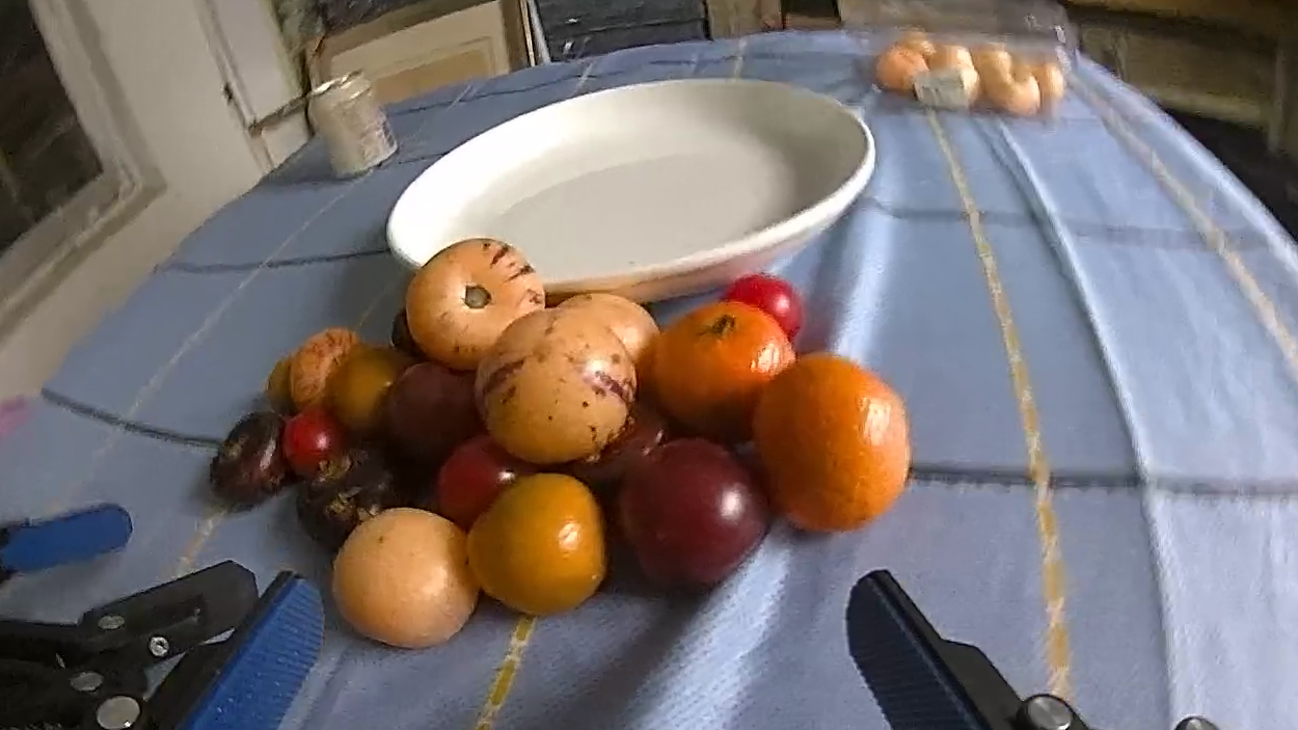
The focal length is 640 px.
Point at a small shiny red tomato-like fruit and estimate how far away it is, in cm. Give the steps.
Location: (774, 295)
Edges: (738, 279), (803, 320)
Apparent span = sqrt((803 - 738)^2 + (320 - 279)^2) = 77 px
Physical span: about 2.8 cm
Depth = focal length * physical span / apparent span = 640 * 2.8 / 77 = 23.3 cm
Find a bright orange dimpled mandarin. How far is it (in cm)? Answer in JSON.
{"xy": [831, 431], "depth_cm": 14.9}
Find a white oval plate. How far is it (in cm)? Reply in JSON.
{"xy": [646, 192], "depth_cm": 34.6}
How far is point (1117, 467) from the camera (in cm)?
15.1
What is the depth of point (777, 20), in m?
1.18
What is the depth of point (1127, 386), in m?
0.17
